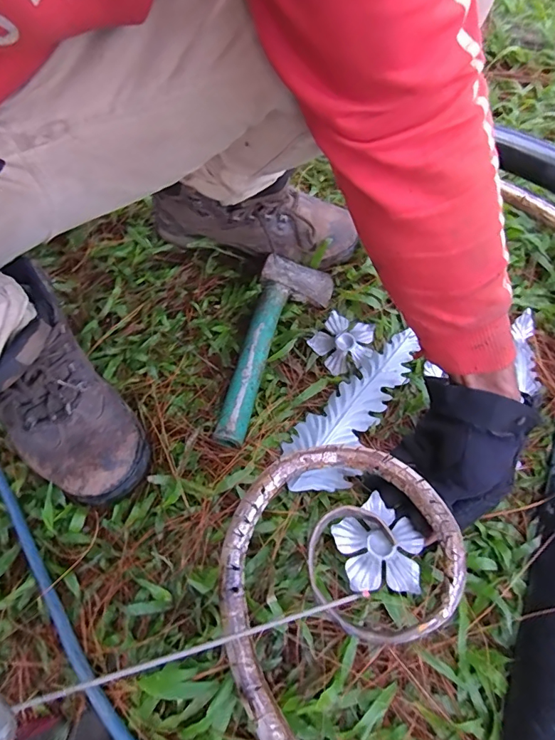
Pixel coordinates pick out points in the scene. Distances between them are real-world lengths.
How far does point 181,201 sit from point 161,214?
0.296ft

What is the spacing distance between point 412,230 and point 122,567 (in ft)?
1.231

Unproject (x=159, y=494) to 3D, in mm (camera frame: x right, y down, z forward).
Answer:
(-118, 124, 449)

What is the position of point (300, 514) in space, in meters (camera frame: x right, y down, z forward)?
(0.022, 0.140, 0.434)

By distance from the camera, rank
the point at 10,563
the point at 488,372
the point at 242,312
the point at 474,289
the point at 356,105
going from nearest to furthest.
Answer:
the point at 356,105 < the point at 474,289 < the point at 488,372 < the point at 10,563 < the point at 242,312

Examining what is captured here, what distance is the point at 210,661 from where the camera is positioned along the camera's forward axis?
14.82 inches

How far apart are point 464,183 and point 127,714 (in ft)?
1.491

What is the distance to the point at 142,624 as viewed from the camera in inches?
15.74

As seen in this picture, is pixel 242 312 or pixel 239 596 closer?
pixel 239 596

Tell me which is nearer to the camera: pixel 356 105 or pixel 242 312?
pixel 356 105

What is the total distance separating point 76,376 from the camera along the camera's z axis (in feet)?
1.462

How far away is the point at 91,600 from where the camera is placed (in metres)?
0.399

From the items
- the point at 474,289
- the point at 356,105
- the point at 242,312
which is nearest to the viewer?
the point at 356,105

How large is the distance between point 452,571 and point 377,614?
9.3cm

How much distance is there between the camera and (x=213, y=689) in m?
0.356

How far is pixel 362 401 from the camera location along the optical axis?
478mm

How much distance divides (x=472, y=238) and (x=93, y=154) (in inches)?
11.38

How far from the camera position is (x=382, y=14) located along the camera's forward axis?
204mm

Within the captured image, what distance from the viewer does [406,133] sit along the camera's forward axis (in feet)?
0.834

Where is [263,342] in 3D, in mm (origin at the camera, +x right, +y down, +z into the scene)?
(-16, -32, 519)

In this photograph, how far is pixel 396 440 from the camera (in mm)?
475

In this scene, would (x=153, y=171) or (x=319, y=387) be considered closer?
(x=153, y=171)

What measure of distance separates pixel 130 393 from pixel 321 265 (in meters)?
0.291
